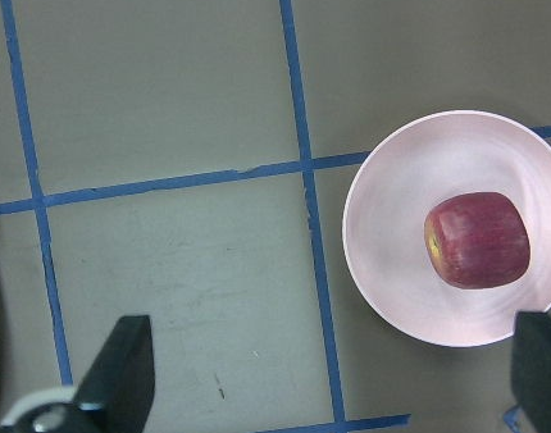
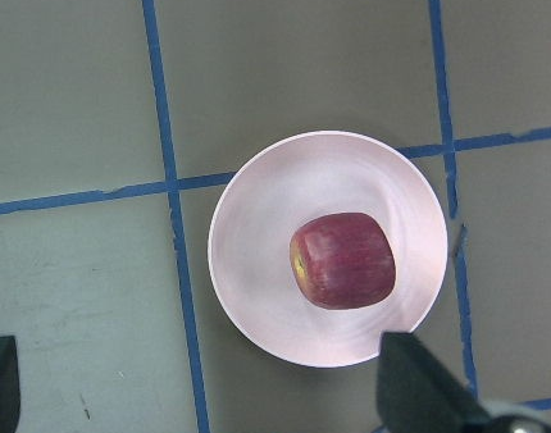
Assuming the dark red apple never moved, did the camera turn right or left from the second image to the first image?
left
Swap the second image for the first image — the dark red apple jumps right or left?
right
